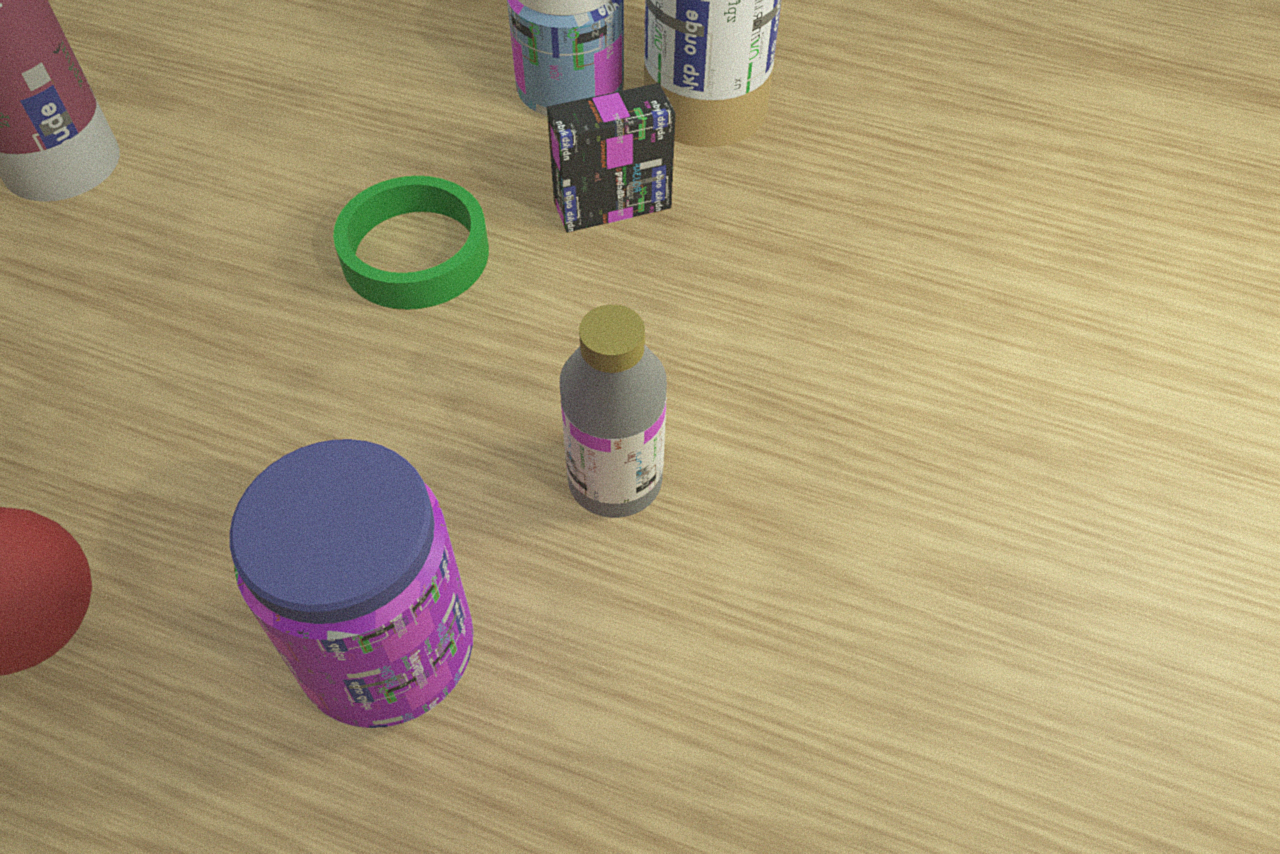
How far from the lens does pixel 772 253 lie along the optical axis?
2.286 feet

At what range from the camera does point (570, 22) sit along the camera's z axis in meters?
0.701

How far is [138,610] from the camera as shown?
552mm

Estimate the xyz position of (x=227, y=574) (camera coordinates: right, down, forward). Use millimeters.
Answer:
(-213, 76, 563)

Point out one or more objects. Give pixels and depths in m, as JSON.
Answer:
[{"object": "box", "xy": [612, 156], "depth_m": 0.666}]

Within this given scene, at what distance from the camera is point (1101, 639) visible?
1.793ft

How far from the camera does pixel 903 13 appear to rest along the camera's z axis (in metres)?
0.844

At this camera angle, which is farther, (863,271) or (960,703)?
(863,271)

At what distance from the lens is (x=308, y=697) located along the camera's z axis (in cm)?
51.7

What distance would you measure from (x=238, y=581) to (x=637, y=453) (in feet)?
0.637

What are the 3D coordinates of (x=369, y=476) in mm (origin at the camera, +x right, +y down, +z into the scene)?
(-111, 20, 450)

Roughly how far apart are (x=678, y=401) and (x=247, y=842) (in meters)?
0.314

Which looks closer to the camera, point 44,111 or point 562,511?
point 562,511

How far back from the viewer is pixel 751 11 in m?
0.673

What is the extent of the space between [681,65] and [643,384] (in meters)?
0.290

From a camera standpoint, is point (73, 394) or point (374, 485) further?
point (73, 394)

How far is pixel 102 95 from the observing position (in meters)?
0.781

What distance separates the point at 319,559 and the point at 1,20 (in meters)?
0.417
